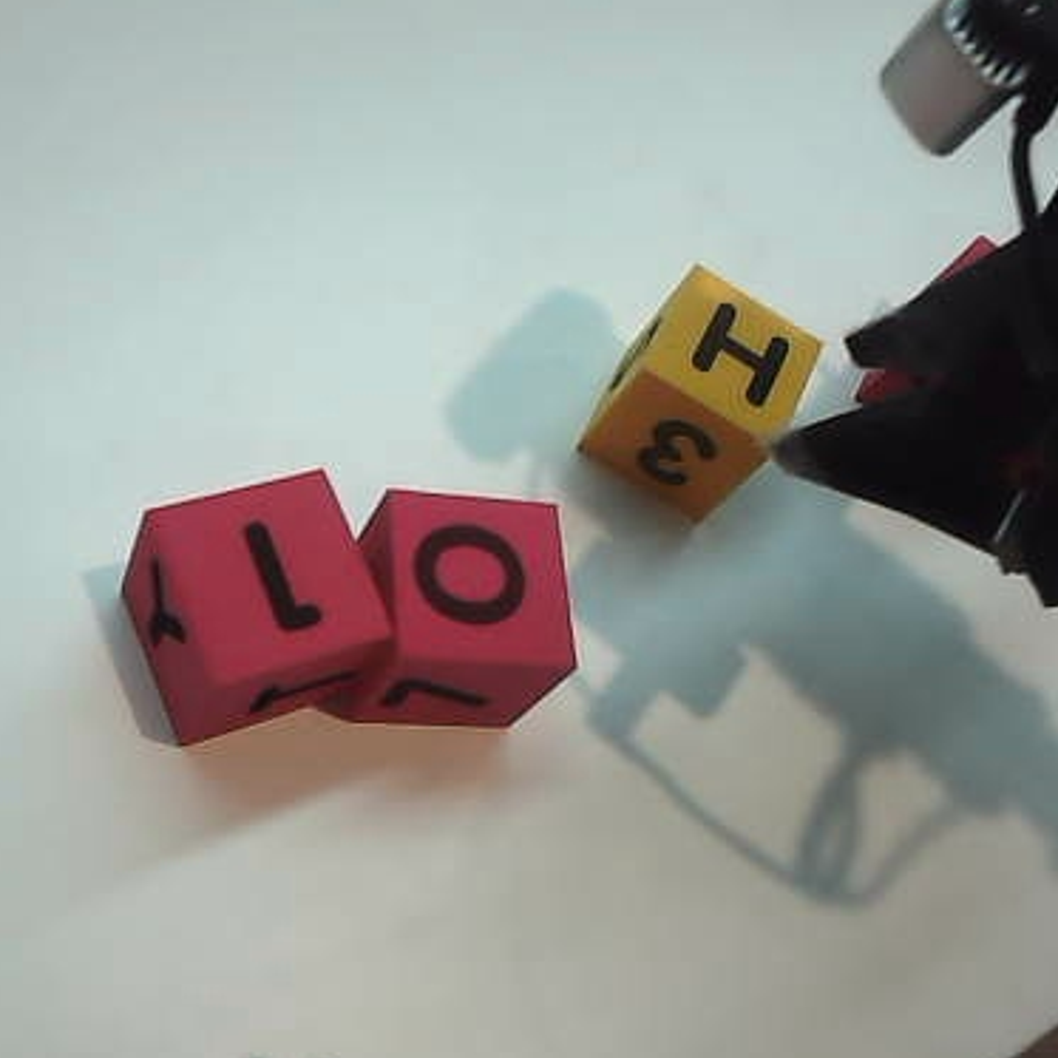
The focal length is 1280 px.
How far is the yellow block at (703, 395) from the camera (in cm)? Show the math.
True size ≈ 6.9 cm
Opposite edges: (644, 488), (761, 304)
Size in pixels = sqrt((761 - 644)^2 + (488 - 304)^2) = 218 px
Depth = focal length * true size / size in pixels = 1280 * 6.9 / 218 = 40.5 cm
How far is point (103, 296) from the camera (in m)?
0.402
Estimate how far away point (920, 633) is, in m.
0.448
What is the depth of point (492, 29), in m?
0.504
